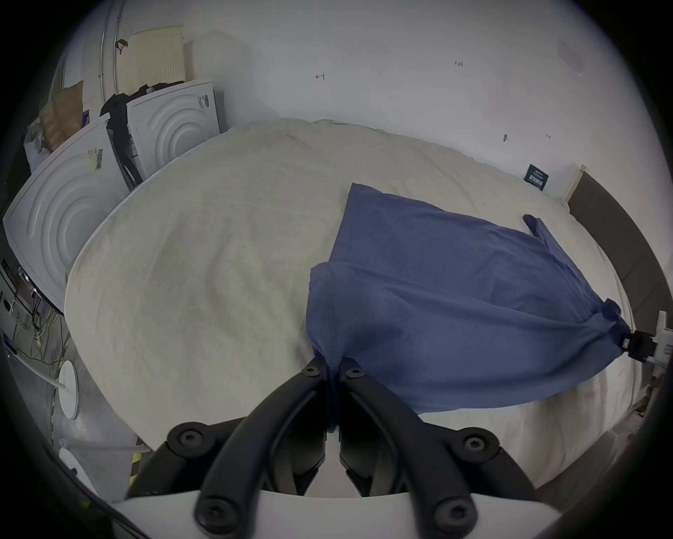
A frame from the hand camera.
Question: I need to know which of the spot at pixel [502, 205] and the spot at pixel [349, 270] is farther from the camera. Reply in plain English.
Answer: The spot at pixel [502, 205] is further away.

Question: Tell me the distance between the camera and the spot at pixel [268, 228]. Reply in plain English.
Answer: Its depth is about 0.271 metres.

Question: Tell me how far into the scene the spot at pixel [226, 212] sits, measured from the camera. Reply in plain English.
Answer: It's 0.293 metres away.

Question: camera to the spot at pixel [260, 164] distance pls
Reply in plain English.
Answer: That's 0.406 metres.

Question: What depth does the camera see the spot at pixel [257, 327] at? Reply in plain English.
Answer: Roughly 0.184 metres.

Question: What is the depth value of the spot at pixel [479, 401]? Reply in plain English.
Answer: 0.135 metres, roughly.

